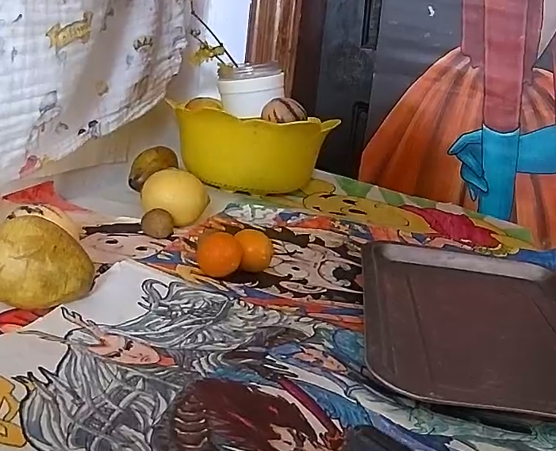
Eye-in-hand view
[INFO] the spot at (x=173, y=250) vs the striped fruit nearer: spot at (x=173, y=250)
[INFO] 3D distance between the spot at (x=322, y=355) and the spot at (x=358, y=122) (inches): 32
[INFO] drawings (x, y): (x=118, y=370)
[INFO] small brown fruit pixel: (x=156, y=221)
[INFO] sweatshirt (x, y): Sweatshirt not visible
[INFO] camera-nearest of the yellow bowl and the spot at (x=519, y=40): yellow bowl
